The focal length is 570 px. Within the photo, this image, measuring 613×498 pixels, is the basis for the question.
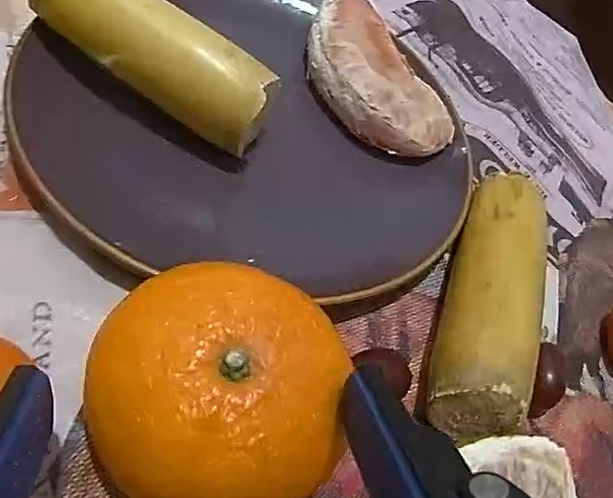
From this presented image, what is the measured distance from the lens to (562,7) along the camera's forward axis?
2.054m

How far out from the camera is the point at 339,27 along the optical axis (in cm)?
25.0

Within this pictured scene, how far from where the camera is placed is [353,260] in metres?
0.199

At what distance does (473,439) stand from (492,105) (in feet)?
0.644

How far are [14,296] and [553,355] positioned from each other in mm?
186

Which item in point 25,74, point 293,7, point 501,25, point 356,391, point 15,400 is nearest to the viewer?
point 15,400

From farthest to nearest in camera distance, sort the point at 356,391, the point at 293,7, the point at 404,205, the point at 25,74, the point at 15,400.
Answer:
the point at 293,7 → the point at 404,205 → the point at 25,74 → the point at 356,391 → the point at 15,400

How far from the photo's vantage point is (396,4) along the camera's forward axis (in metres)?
0.320

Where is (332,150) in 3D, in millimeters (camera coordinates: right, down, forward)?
(12, -41, 236)

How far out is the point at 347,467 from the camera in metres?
0.158

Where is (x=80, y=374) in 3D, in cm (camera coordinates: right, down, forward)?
(-6.2, 3.6, 14.7)

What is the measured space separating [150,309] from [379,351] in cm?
8.0

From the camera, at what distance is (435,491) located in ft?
0.263

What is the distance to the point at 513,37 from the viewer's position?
37.8 centimetres

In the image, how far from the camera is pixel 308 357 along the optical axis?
0.125 m

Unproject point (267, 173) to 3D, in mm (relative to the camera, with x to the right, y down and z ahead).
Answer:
(-15, -29, 217)

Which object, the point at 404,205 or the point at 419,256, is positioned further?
the point at 404,205

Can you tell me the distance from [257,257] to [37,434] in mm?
107

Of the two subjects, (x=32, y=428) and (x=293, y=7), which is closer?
(x=32, y=428)

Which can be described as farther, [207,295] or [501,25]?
[501,25]

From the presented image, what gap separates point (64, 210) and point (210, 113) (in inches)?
2.52

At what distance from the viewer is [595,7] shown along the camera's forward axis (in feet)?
6.315

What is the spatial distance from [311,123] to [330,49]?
3.6cm
